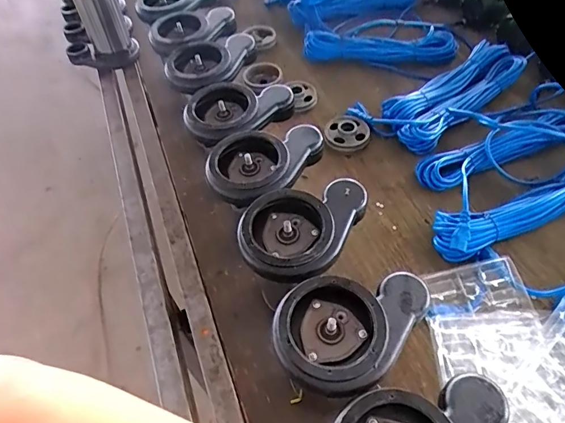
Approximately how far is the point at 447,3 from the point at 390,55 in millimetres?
339

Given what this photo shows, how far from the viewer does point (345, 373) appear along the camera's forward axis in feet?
1.283

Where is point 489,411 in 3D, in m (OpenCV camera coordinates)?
(0.181, 0.176, 0.362)

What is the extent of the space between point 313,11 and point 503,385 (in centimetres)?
101.4

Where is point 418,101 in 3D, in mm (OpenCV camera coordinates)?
(282, -227, 860)

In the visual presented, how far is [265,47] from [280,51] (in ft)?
0.175

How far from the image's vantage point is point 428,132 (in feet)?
2.607

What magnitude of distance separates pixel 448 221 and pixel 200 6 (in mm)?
731

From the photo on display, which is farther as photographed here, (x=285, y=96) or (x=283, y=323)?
(x=285, y=96)

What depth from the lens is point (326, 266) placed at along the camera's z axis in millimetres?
479

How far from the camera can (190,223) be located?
774 mm

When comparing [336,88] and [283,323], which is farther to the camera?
[336,88]

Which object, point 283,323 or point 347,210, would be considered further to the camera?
point 347,210

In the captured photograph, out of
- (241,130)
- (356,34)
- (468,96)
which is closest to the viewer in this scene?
(241,130)

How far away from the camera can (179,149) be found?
874 millimetres

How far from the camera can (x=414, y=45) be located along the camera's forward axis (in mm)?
1002

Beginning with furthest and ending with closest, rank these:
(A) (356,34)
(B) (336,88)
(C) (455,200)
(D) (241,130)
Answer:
(A) (356,34) > (B) (336,88) > (C) (455,200) > (D) (241,130)

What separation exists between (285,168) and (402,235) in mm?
268

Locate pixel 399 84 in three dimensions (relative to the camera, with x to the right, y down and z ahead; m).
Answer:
(0.283, -0.306, 1.000)

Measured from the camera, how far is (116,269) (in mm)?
1702

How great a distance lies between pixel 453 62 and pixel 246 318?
774 mm

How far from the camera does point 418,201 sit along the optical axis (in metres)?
0.750

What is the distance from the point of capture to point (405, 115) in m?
0.840
